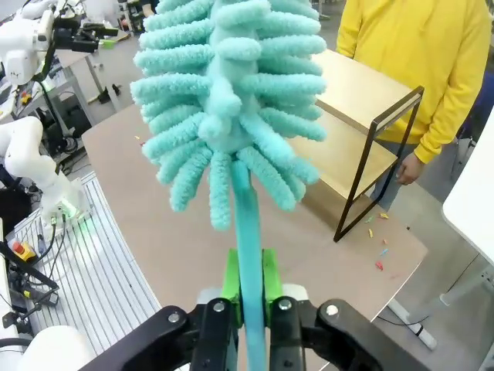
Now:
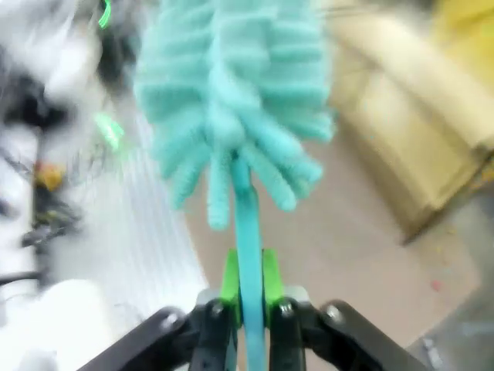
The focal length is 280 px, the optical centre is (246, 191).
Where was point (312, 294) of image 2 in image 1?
hidden
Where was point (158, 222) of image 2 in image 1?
[120, 280]
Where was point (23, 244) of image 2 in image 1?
[6, 324]
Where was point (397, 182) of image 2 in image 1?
[318, 190]
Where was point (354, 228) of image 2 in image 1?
[287, 238]
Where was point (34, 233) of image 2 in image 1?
[13, 312]
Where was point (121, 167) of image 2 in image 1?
[78, 240]
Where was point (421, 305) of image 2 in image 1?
[371, 286]
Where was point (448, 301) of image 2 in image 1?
[397, 276]
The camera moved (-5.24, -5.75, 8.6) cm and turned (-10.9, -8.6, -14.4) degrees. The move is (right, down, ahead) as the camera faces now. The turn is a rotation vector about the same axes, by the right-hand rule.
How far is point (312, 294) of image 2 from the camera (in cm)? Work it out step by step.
Same point in image 1: hidden, so can't triangulate
Depth by eye ≈ 52.2 cm
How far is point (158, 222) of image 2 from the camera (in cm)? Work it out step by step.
Same point in image 1: (120, 280)
Lens distortion: too large to triangulate
Depth by eye ≈ 79.0 cm
